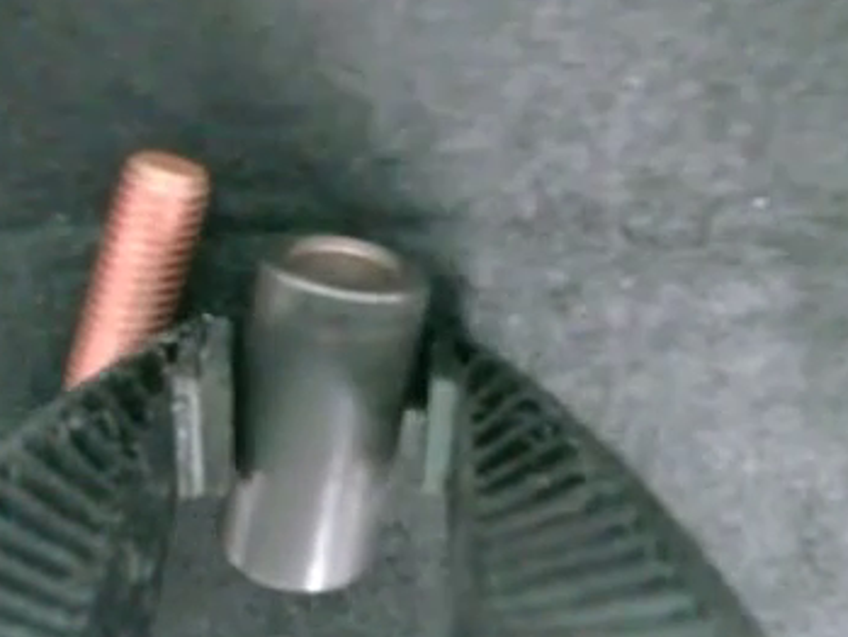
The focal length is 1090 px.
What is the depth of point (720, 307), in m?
0.134
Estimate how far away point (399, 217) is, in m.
0.136
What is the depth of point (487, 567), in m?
0.091
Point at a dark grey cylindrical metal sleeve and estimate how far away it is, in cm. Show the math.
Position in the image: (331, 336)
Edges: (237, 397), (397, 431)
Span in pixels = sqrt((397 - 237)^2 + (431 - 397)^2) = 164 px
Physical span: about 1.9 cm
Depth = focal length * physical span / span in pixels = 1090 * 1.9 / 164 = 12.6 cm
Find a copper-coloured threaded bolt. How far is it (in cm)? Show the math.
Position in the image: (164, 190)
Edges: (95, 263), (182, 287)
Span in pixels = sqrt((182 - 95)^2 + (287 - 263)^2) = 90 px
Physical span: about 1.1 cm
Depth = focal length * physical span / span in pixels = 1090 * 1.1 / 90 = 13.3 cm
